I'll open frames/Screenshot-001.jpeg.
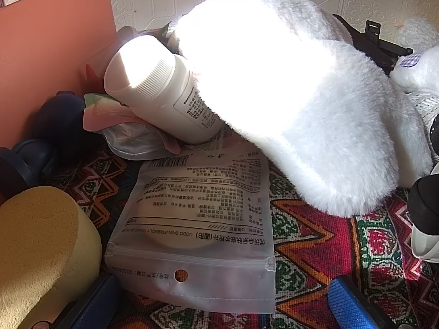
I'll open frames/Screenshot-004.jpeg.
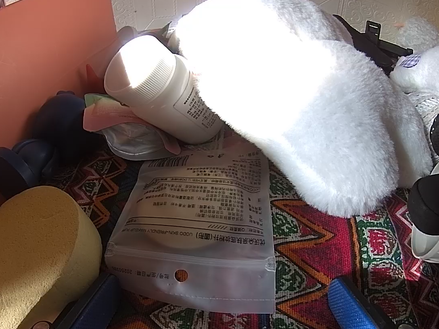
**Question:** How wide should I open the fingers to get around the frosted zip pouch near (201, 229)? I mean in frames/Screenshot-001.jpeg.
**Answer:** Close to 3.0 in.

